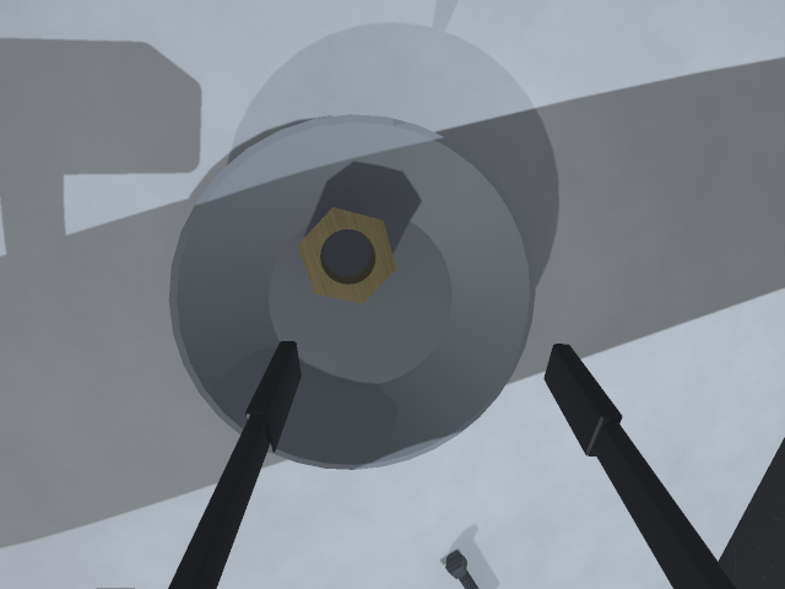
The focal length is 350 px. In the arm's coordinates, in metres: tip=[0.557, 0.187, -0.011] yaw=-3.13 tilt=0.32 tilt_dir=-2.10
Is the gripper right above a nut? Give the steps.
Nut: pixel (348, 284)
Spot straight below the gripper: (387, 303)
Offset right in the picture ≈ -0.021 m
Offset up in the picture ≈ 0.015 m
Picture right, in the arm's axes = (cos(yaw), sin(yaw)) = (cos(-3.13), sin(-3.13)) = (-1.000, -0.012)
Picture up, in the arm's axes = (-sin(yaw), cos(yaw)) = (0.012, -1.000)
Move = offset right × picture right + offset up × picture up = -0.021 × (-1.000, -0.012) + 0.015 × (0.012, -1.000) = (0.021, -0.015) m
Goal = tip + move = (0.557, 0.187) + (0.021, -0.015) = (0.578, 0.172) m
Distance to move = √(0.021² + (-0.015)²) = 0.026 m
Lined up (within 0.02 m)? 0.026 ≥ 0.02, so no
